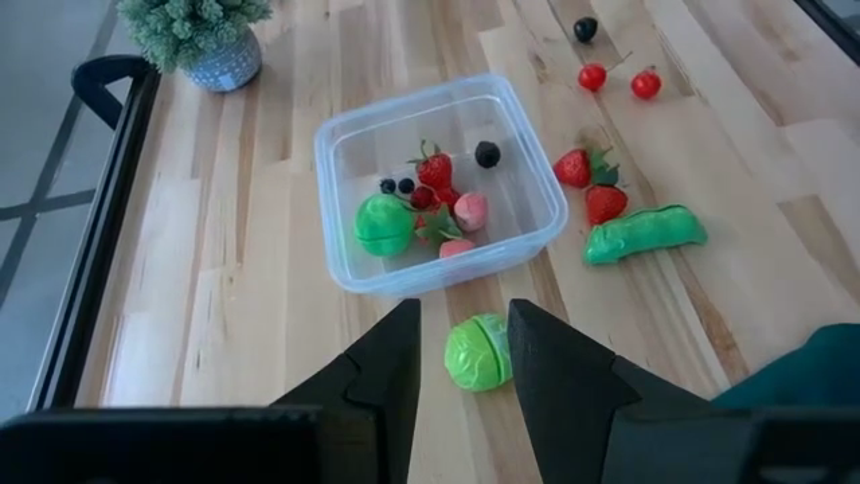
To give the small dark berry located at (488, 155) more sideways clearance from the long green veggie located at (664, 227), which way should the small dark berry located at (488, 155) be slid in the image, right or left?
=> left
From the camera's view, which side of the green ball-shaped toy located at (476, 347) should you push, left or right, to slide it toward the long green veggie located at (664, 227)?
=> left
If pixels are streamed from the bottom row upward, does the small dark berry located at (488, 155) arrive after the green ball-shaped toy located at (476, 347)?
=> yes
